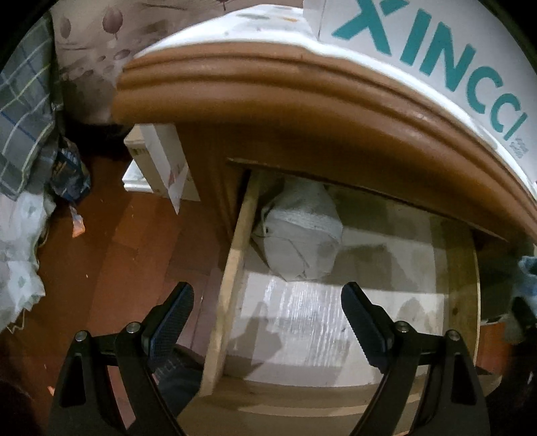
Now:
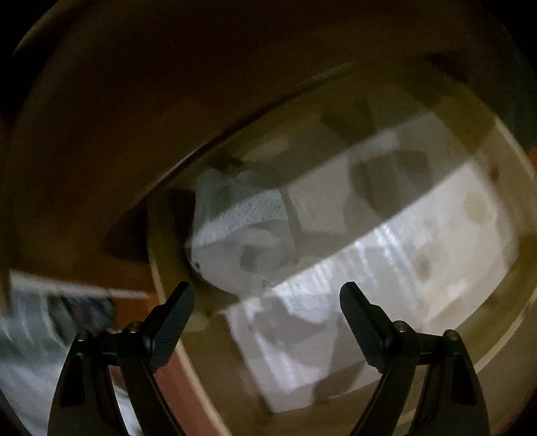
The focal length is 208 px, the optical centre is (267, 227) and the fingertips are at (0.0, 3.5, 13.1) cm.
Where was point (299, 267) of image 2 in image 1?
[321, 280]
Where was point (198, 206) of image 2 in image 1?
[291, 194]
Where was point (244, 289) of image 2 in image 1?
[280, 269]
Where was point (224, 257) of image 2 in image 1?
[294, 240]
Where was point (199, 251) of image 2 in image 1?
[280, 223]
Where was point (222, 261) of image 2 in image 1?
[289, 240]
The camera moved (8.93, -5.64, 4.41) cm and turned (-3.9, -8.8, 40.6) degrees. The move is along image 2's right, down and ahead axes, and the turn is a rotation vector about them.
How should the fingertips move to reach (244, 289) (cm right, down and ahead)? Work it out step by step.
Match in image 1: (280, 269)
Lens distortion: small
Without the rotation = (280, 269) rotated by (3.9, 8.8, -40.6) degrees = (330, 227)
Parallax in x = 330 - 244 = 86 px
Pixels from centre = 330 - 267 = 63 px
Depth = (focal length × move right - pixels from centre × move ahead) / parallax = (208 × 8.93 - 63 × 4.41) / 86 = (1857.44 - 277.83) / 86 = 1579.61 / 86 = 18.4 cm
Right of the camera ≈ -2.1 cm
Down from the camera ≈ 5.7 cm
Offset = (right, down, depth) - fingertips = (-2.1, 5.7, 18.4) - (0.0, 3.5, 13.1) = (-2.1, 2.2, 5.3) cm
Between the fingers? no
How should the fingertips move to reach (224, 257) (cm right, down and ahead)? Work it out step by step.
Match in image 1: (294, 240)
Lens distortion: small
Without the rotation = (294, 240) rotated by (3.9, 8.8, -40.6) degrees = (322, 195)
Parallax in x = 322 - 224 = 98 px
Pixels from centre = 322 - 267 = 55 px
Depth = (focal length × move right - pixels from centre × move ahead) / parallax = (208 × 8.93 - 55 × 4.41) / 98 = (1857.44 - 242.55) / 98 = 1614.89 / 98 = 16.5 cm
Right of the camera ≈ -3.6 cm
Down from the camera ≈ 2.4 cm
Offset = (right, down, depth) - fingertips = (-3.6, 2.4, 16.5) - (0.0, 3.5, 13.1) = (-3.6, -1.1, 3.4) cm
Between the fingers? no
